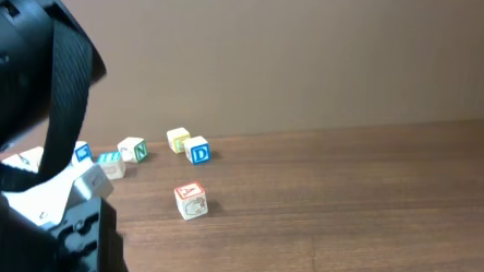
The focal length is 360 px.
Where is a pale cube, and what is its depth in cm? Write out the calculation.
Position in the image: (191, 196)
Edge pixels: (186, 185), (196, 216)
Apparent size = √((196 − 186)² + (216 − 185)²) = 33 px
Real size ≈ 3.9 cm
Depth = focal length × real size ÷ apparent size = 360 × 3.9 ÷ 33 = 42.5 cm
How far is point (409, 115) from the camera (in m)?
0.64
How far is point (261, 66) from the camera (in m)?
0.58
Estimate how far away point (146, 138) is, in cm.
63.5
